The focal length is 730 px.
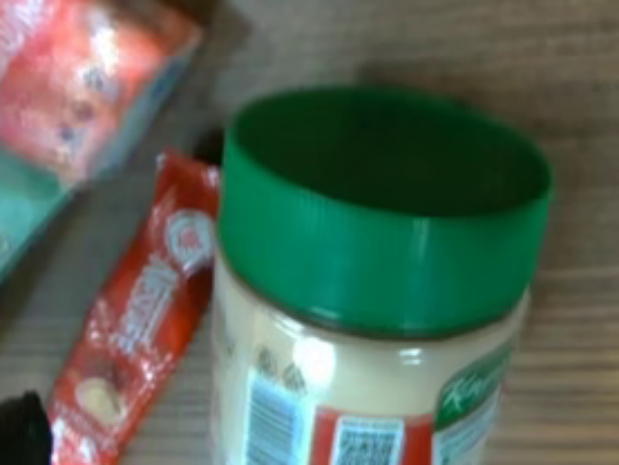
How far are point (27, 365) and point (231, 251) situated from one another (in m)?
0.155

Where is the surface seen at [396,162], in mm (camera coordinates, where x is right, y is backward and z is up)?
(16, -134, 13)

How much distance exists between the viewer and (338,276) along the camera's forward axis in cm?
12.3

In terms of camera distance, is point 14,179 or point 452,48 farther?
point 14,179

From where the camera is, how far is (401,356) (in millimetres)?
129

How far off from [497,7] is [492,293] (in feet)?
0.224

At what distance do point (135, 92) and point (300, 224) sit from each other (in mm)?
70

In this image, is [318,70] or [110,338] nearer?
[318,70]

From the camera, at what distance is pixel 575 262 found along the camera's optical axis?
7.00 inches

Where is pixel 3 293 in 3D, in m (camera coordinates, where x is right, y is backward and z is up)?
(-0.099, -0.253, -0.019)

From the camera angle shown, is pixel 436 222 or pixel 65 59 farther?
pixel 65 59

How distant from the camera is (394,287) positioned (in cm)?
12.2

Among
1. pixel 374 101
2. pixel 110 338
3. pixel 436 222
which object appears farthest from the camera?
pixel 110 338

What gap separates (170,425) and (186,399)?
14mm

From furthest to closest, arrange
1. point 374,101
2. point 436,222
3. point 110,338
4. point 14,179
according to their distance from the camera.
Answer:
point 110,338 > point 14,179 > point 374,101 > point 436,222

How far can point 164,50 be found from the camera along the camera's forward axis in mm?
168

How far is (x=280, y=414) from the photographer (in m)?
0.141

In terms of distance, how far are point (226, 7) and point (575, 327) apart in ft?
0.398

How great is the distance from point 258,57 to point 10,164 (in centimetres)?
6.8

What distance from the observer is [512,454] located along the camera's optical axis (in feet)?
0.693

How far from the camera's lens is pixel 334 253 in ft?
0.401

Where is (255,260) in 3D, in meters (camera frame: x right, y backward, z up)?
(-0.009, -0.133, -0.005)

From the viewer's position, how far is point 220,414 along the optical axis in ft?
0.518
